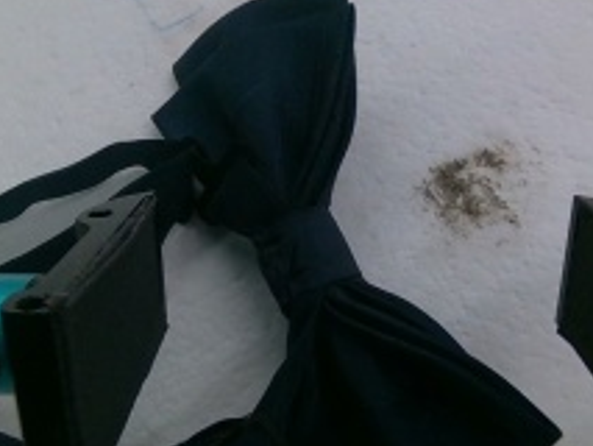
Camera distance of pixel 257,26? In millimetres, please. roughly 134 millimetres
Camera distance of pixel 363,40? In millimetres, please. roughly 157 millimetres
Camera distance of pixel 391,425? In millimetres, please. roughly 98 millimetres
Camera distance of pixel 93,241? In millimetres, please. roughly 84 millimetres
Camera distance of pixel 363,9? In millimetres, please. roughly 159 millimetres
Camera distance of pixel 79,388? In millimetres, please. roughly 70 millimetres
